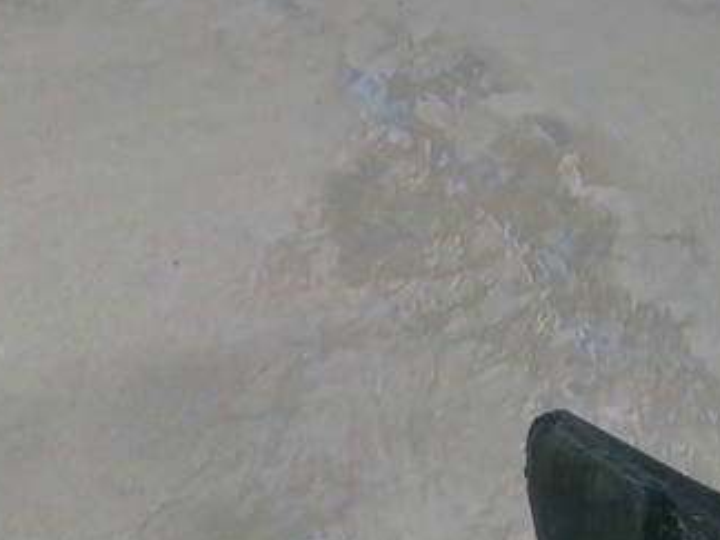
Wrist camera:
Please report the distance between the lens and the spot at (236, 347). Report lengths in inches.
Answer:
9.2 in
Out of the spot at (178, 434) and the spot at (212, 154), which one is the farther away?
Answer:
The spot at (212, 154)
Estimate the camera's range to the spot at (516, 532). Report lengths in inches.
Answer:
8.4 in
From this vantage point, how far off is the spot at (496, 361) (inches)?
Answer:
9.4 in
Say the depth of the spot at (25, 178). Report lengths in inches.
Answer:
10.0 in
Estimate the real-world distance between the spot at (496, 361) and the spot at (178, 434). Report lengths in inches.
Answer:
3.1 in
